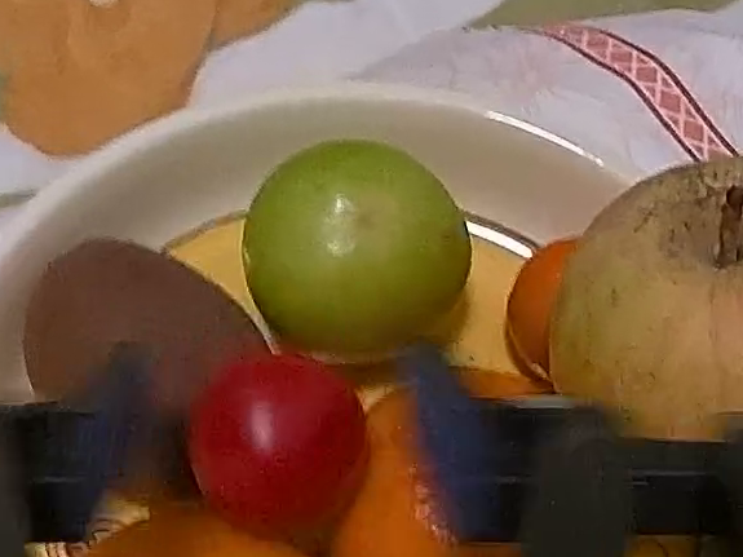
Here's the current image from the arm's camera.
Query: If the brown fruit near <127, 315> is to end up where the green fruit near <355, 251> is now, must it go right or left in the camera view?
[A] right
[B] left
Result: A
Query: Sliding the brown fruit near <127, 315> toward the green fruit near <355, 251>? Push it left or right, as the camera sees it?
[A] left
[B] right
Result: B
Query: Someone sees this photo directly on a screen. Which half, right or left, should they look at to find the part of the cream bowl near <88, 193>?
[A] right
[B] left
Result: B
